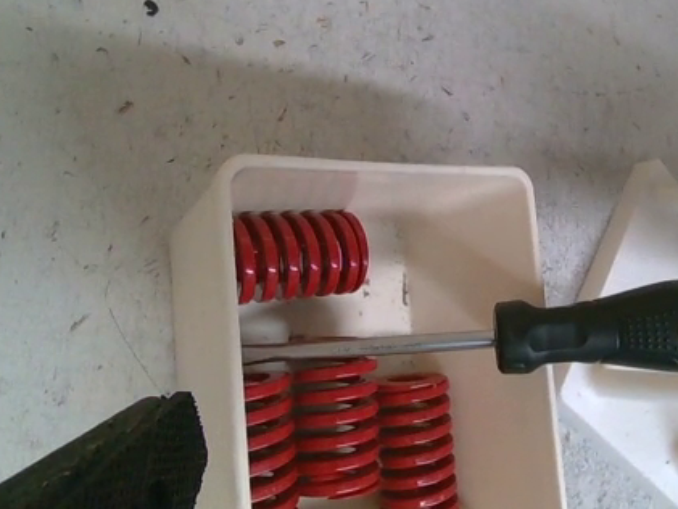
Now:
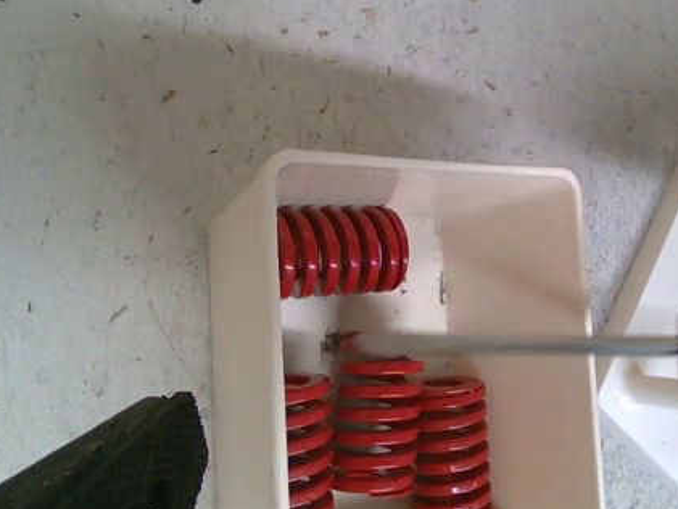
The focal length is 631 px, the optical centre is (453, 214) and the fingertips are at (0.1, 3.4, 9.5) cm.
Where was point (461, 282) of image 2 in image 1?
[423, 283]
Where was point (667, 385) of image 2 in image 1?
[629, 378]
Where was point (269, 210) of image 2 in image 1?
[225, 212]
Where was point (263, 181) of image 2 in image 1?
[218, 185]
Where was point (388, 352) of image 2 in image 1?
[351, 352]
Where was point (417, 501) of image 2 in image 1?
[384, 496]
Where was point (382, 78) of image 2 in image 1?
[339, 85]
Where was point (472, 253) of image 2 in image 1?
[432, 254]
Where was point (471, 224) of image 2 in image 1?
[429, 225]
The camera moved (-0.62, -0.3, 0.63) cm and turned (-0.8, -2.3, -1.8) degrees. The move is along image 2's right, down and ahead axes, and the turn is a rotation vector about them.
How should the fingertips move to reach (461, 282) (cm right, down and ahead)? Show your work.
In image 1: (423, 283)
Lens distortion: small
With the camera's turn undone = (423, 283) rotated by (0.8, 2.3, 1.8) degrees = (446, 273)
Shift in x = 446 − 461 = -15 px
Pixels from centre = 446 − 453 = -7 px
Depth = (focal length × move right − pixels from centre × move ahead) ÷ shift = (631 × (-0.62) − (-7) × 0.63) ÷ (-15) = (-391.22 − (-4.41)) ÷ (-15) = -386.81 ÷ (-15) = 25.8 cm
Right of the camera = (x − centre x) × depth ÷ focal length = (461 − 453) × 25.8 ÷ 631 = 0.3 cm
Down from the camera = (y − centre y) × depth ÷ focal length = (282 − 214) × 25.8 ÷ 631 = 2.8 cm
From the fingertips = (right, down, depth) − fingertips = (0.3, 2.8, 25.8) − (0.1, 3.4, 9.5) = (0.2, -0.6, 16.3) cm
Is that point where the fingertips would close? no
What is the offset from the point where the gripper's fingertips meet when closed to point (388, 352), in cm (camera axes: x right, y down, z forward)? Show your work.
In image 1: (351, 352)
Lens distortion: small
With the camera's turn undone = (351, 352) rotated by (0.8, 2.3, 1.8) degrees = (373, 339)
Shift in x = 373 − 388 = -15 px
Pixels from centre = 373 − 453 = -80 px
Depth = (focal length × move right − pixels from centre × move ahead) ÷ shift = (631 × (-0.62) − (-80) × 0.63) ÷ (-15) = (-391.22 − (-50.4)) ÷ (-15) = -340.82 ÷ (-15) = 22.7 cm
Right of the camera = (x − centre x) × depth ÷ focal length = (388 − 453) × 22.7 ÷ 631 = -2.3 cm
Down from the camera = (y − centre y) × depth ÷ focal length = (352 − 214) × 22.7 ÷ 631 = 5.0 cm
From the fingertips = (right, down, depth) − fingertips = (-2.3, 5.0, 22.7) − (0.1, 3.4, 9.5) = (-2.4, 1.6, 13.2) cm
Is that point where the fingertips would close? no
